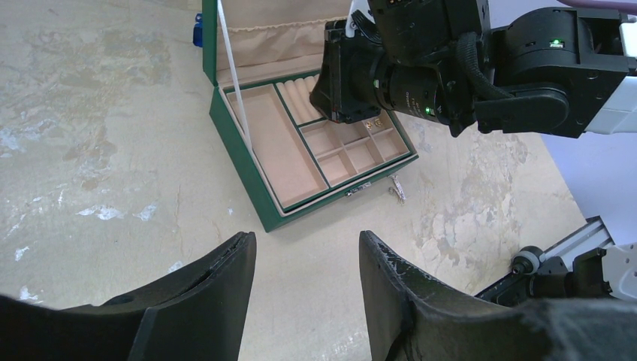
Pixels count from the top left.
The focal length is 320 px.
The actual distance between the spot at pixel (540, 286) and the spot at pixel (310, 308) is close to 38.0 cm.
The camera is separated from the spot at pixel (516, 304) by 50.0 cm.
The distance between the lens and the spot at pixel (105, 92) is 36.9 cm.
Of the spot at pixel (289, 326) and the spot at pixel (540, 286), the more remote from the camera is the spot at pixel (540, 286).
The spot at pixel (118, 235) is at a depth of 32.6 cm.
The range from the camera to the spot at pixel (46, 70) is 35.1 cm.
